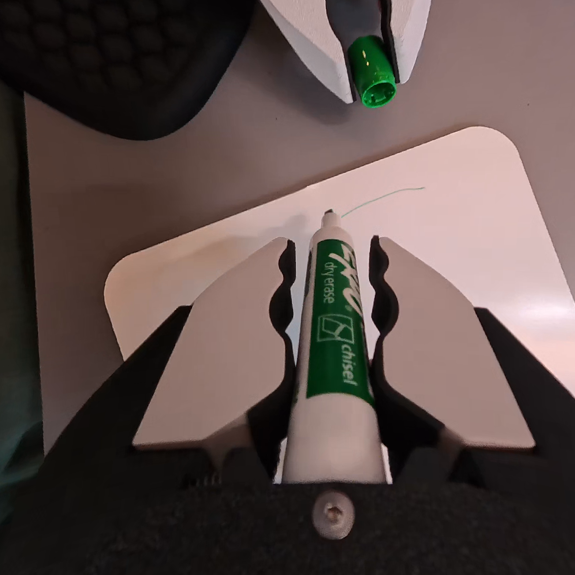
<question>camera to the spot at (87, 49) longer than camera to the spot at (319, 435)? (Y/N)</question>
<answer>Y</answer>
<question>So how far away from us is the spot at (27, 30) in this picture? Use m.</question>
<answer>0.190</answer>
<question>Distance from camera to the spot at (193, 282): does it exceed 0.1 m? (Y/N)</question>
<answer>Y</answer>
